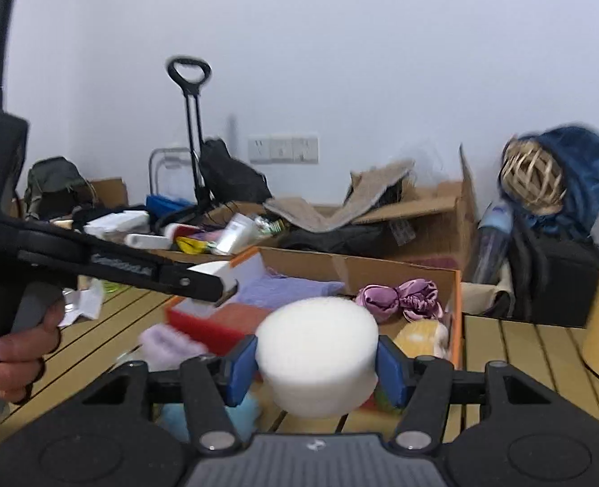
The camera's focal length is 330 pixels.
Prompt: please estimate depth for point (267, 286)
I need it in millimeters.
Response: It's about 515 mm away.

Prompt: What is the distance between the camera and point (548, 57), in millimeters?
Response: It's about 665 mm away.

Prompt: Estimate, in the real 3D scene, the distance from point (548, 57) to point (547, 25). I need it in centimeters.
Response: 11.3 cm or so.

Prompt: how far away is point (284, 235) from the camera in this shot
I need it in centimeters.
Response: Point (284, 235) sits about 67.3 cm away.

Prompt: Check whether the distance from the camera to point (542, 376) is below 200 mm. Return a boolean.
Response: False

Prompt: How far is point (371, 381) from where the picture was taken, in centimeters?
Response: Maybe 12.0 cm.

